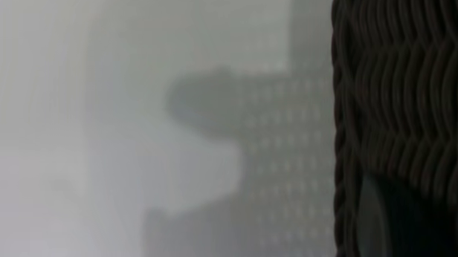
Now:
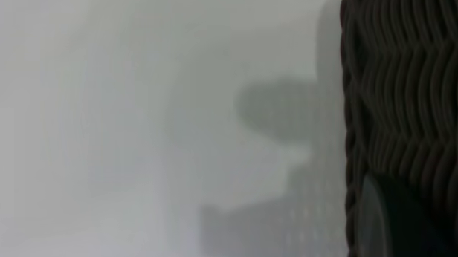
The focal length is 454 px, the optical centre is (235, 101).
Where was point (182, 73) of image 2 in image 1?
[192, 14]
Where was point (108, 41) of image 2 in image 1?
out of view
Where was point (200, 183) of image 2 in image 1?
[174, 130]
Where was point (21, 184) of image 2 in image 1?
out of view
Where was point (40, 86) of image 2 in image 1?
out of view
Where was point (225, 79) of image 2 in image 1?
[235, 34]
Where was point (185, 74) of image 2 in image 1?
[195, 16]
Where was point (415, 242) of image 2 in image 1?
on the gripper
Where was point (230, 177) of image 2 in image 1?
[207, 134]
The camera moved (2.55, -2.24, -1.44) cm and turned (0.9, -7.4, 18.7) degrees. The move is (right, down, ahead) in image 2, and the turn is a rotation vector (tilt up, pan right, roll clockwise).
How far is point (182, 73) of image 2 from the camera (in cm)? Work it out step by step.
Same point in image 1: (192, 14)
Lens distortion: small
Without the rotation = (192, 14) rotated by (-0.9, 7.4, -18.7) degrees = (226, 31)
Disparity in x = 226 - 182 = 44 px
Pixels from centre = 226 - 235 = -9 px
Depth = (focal length * move right - pixels from centre * move ahead) / disparity = (454 * 2.55 - (-9) * (-1.44)) / 44 = (1157.7 - 12.96) / 44 = 1144.74 / 44 = 26.0 cm
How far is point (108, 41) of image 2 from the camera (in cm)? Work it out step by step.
Same point in image 1: out of view, so can't triangulate
Estimated depth ~ 27.6 cm
